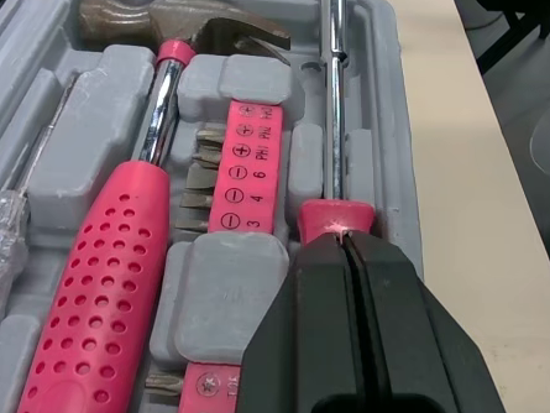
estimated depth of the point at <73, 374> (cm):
9.5
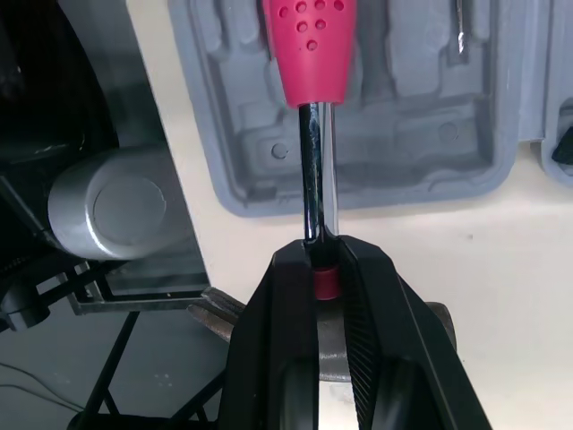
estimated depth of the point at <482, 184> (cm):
13.3
